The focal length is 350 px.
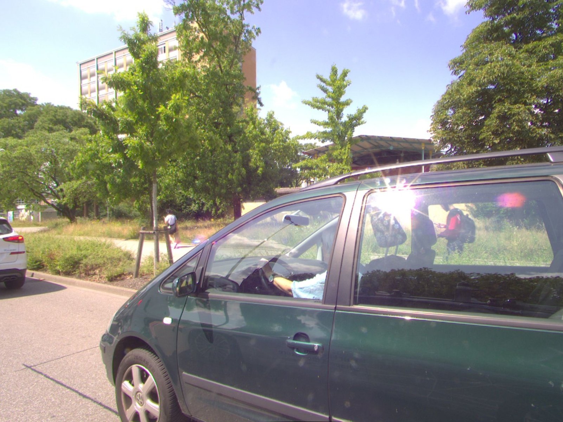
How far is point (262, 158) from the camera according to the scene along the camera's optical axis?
61.8 feet

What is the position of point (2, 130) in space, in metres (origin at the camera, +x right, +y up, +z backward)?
(-39.10, 10.87, -51.55)

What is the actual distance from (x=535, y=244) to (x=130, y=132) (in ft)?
25.8

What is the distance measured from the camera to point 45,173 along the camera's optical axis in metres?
29.0

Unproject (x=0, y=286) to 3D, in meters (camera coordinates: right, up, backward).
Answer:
(-6.36, -1.65, -8.25)

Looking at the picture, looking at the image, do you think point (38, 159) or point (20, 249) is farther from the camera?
point (38, 159)

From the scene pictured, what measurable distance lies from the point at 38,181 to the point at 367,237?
3362 cm

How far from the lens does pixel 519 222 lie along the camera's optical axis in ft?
4.21

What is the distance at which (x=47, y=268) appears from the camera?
402 inches

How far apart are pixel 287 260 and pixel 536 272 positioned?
2023mm

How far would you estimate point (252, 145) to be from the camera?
19971mm

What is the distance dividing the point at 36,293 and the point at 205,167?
12.6 metres

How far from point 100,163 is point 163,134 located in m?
13.0

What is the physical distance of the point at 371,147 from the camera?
48.4 m

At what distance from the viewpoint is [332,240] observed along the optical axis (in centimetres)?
199

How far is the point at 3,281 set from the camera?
315 inches

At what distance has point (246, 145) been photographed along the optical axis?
2238 cm

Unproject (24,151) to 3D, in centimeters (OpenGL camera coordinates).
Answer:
(-1877, 421, -2679)

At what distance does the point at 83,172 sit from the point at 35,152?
41.1 feet

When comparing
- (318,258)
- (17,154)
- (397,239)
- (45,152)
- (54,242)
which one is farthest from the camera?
(45,152)

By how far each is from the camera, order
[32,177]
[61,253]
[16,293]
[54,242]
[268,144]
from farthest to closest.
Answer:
1. [32,177]
2. [268,144]
3. [54,242]
4. [61,253]
5. [16,293]

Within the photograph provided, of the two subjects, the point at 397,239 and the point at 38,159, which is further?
the point at 38,159

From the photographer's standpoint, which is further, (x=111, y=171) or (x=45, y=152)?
(x=45, y=152)
